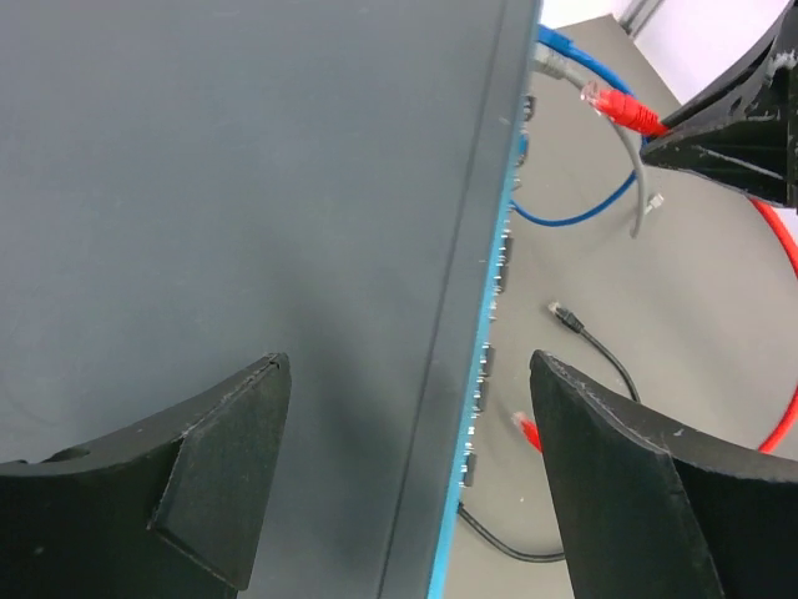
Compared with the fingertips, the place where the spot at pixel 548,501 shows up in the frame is lower.
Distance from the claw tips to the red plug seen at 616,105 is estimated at 194 millimetres.
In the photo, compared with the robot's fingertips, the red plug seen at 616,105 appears higher.
